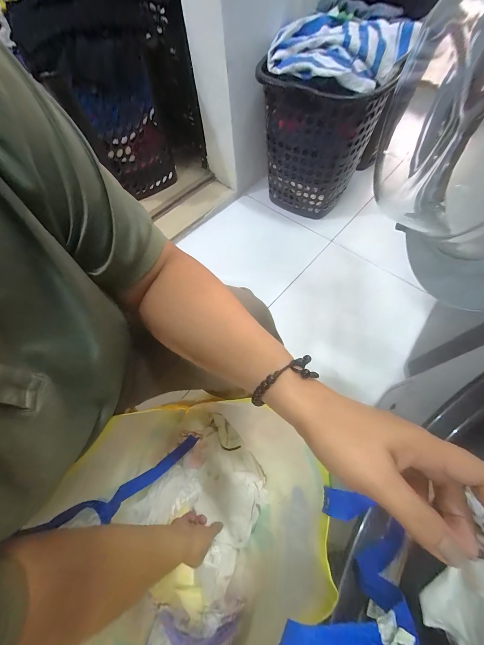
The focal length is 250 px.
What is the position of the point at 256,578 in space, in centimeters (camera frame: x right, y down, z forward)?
(2.9, 52.8, 51.4)

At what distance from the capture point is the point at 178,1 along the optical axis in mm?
718

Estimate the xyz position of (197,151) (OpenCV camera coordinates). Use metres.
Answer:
(-0.192, -0.741, 1.082)

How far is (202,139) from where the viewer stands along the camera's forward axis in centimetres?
103.0

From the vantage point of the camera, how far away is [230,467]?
60.3 cm

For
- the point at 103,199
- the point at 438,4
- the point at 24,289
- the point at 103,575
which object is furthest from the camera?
the point at 438,4

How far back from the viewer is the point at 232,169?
41.50 inches

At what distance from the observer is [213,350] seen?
0.770 feet

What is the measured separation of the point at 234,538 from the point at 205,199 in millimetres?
1190

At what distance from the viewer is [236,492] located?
0.58 meters

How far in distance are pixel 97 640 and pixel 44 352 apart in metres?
0.64

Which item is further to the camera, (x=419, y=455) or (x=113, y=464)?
(x=113, y=464)

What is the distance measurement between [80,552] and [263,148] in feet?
3.75

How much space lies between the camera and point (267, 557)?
1.709 ft

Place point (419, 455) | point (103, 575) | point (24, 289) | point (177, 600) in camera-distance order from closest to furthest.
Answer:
point (419, 455) → point (24, 289) → point (103, 575) → point (177, 600)

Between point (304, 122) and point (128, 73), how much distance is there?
539 millimetres

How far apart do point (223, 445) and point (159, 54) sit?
4.305 feet

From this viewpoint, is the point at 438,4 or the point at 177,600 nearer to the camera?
the point at 438,4

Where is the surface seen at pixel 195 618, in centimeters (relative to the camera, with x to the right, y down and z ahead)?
(-8.7, 55.4, 46.7)

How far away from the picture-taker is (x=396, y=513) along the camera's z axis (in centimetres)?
14.9

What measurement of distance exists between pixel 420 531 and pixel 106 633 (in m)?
0.70

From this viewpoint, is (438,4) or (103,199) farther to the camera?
(438,4)

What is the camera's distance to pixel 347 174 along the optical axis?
879mm
